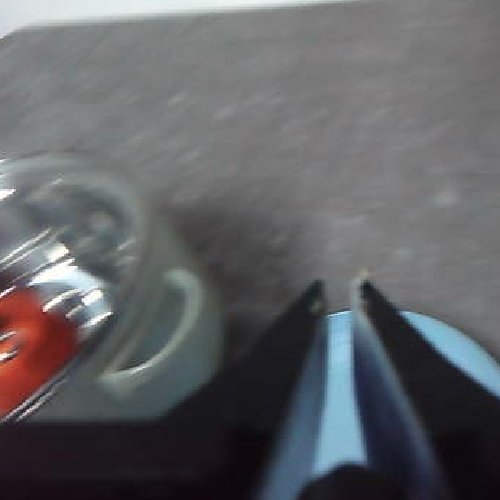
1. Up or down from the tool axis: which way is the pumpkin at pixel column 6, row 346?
down
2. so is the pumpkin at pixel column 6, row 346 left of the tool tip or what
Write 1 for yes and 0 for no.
1
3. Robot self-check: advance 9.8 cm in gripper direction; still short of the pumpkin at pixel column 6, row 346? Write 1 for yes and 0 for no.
1
